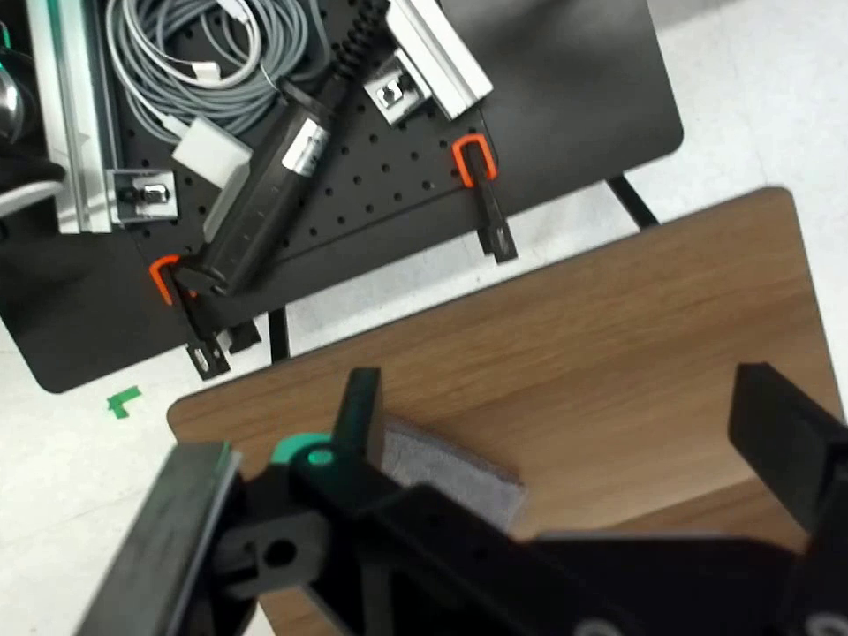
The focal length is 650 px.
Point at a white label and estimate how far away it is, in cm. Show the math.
Position in the image: (307, 147)
Endpoints: (294, 171), (320, 126)
Span in the image = sqrt((320 - 294)^2 + (171 - 126)^2) = 52 px
Physical span: about 4.0 cm
Depth = focal length * physical span / span in the image = 650 * 4.0 / 52 = 50.0 cm
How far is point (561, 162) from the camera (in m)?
0.539
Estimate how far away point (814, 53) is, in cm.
127.9
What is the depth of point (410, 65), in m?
0.487
